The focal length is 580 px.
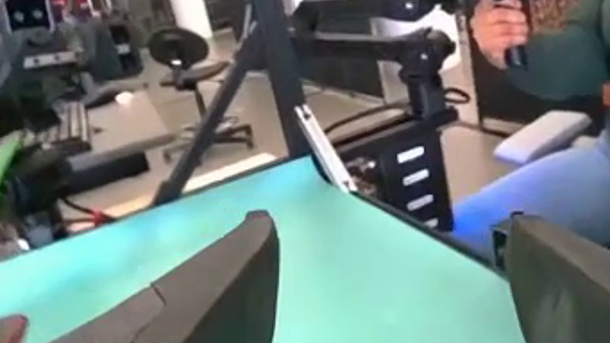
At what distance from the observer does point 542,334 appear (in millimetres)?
90

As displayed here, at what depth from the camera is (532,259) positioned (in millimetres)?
92

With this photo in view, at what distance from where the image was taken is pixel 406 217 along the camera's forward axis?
65.8 centimetres

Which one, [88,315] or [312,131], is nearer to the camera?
[88,315]

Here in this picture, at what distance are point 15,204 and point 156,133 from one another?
38.7 cm

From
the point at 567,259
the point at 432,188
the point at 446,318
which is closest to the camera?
the point at 567,259

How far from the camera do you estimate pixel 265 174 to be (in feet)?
2.695

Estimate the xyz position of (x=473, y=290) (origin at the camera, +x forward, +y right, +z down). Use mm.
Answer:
(502, 147, 103)

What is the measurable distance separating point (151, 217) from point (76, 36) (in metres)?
0.267

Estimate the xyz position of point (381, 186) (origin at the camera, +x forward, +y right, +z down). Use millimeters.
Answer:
(923, 124, 23)

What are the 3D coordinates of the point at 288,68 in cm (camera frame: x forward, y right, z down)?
(81.8, -2.1, -14.6)

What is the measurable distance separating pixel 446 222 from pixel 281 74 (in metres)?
0.393

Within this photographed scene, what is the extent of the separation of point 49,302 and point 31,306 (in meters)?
0.020

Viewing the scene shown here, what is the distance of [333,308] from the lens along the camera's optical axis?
0.532 metres

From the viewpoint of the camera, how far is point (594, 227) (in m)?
0.828

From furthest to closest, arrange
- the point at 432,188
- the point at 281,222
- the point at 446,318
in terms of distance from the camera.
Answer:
the point at 432,188
the point at 281,222
the point at 446,318

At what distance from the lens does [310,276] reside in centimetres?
59.2

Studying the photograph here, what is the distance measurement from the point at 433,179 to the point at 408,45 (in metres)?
0.225

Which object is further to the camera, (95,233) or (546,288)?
(95,233)

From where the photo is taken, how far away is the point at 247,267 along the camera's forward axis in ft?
0.276

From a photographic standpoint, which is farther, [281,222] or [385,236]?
[281,222]

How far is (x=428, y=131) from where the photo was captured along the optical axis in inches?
36.60

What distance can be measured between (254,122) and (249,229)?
442.2 cm
